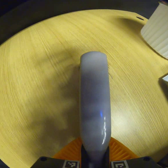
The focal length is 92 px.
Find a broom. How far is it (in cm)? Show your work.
Pixel: (95, 105)
Opposite edges: (80, 125), (111, 125)
Size in the image = 111 - 80 = 31 px
True size ≈ 3.6 cm
Depth = focal length × true size / size in the image = 92 × 3.6 / 31 = 10.7 cm
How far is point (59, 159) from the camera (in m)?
0.069
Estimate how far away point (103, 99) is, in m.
0.105
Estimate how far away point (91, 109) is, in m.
0.100
